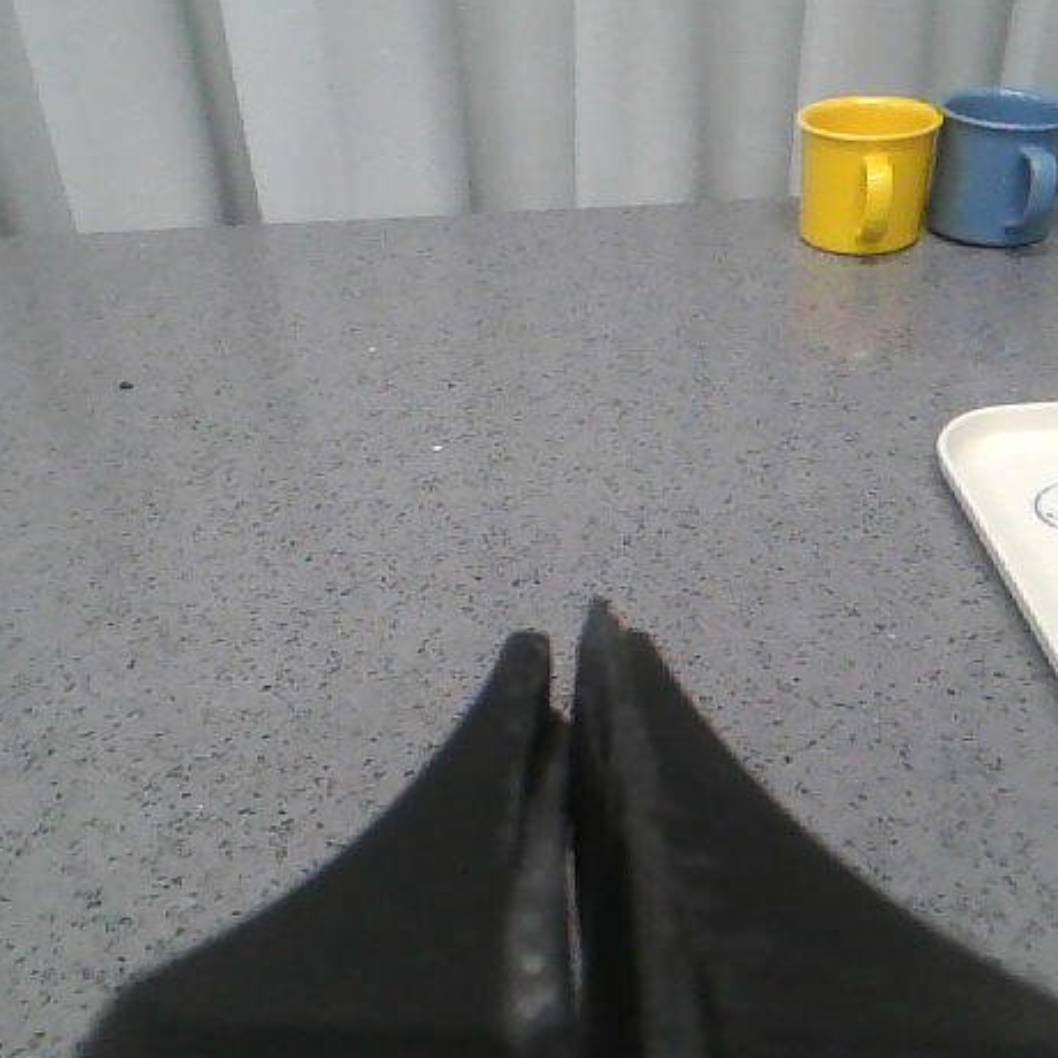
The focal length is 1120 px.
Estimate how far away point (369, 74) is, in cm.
66.6
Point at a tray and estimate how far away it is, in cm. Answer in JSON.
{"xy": [1054, 481], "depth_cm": 42.5}
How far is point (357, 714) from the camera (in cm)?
34.1
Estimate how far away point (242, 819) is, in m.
0.309
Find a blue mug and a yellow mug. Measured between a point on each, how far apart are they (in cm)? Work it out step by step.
Blue mug: at (1008, 136), depth ≈ 58.5 cm
Yellow mug: at (865, 143), depth ≈ 58.5 cm
Gap in the image plane ≈ 7.3 cm
Depth gap = 58.5 - 58.5 = 0.0 cm
Distance = √(gap in the image plane² + depth gap²) = √(7.3² + 0.0²) = 7.3 cm
